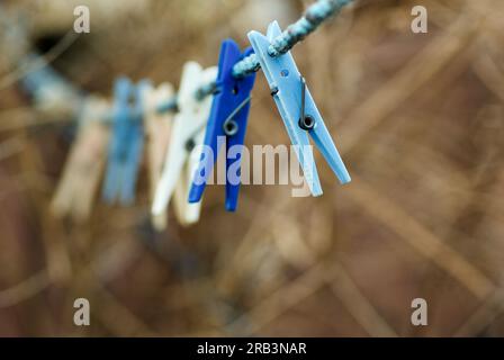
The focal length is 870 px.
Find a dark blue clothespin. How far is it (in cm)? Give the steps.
Position in the image: (225, 120)
Opposite edges: (227, 208), (236, 44)
Apparent size = √((236 − 227)² + (208 − 44)²) = 164 px
Actual size ≈ 7.1 cm
Distance = focal length × actual size / apparent size = 870 × 7.1 / 164 = 37.7 cm
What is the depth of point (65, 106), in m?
0.604
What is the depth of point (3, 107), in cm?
62.8
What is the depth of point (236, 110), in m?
0.376
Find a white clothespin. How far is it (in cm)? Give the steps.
Position in the image: (185, 144)
Opposite edges: (180, 223), (198, 64)
Apparent size = √((198 − 180)² + (223 − 64)²) = 160 px
Actual size ≈ 7.7 cm
Distance = focal length × actual size / apparent size = 870 × 7.7 / 160 = 41.9 cm
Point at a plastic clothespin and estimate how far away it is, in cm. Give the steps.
Position in the image: (298, 109)
Opposite edges: (258, 33), (341, 181)
Apparent size = √((341 − 258)² + (181 − 33)²) = 170 px
Actual size ≈ 6.7 cm
Distance = focal length × actual size / apparent size = 870 × 6.7 / 170 = 34.3 cm
